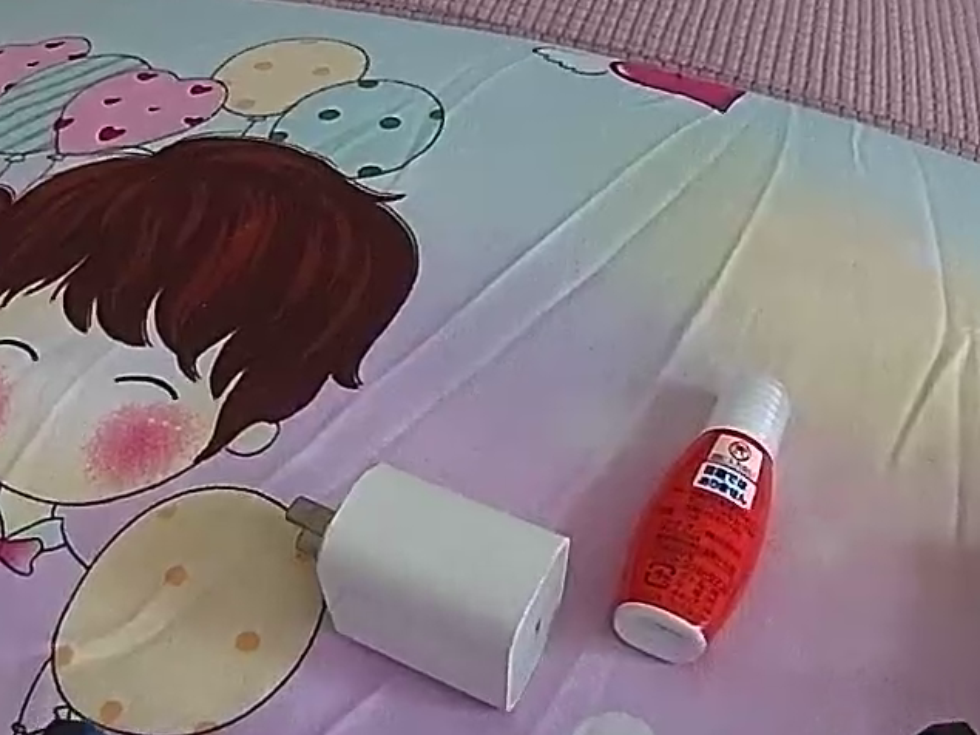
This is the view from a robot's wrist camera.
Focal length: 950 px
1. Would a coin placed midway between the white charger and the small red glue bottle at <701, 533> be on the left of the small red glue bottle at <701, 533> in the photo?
yes
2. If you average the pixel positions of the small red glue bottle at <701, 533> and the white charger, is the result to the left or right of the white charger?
right
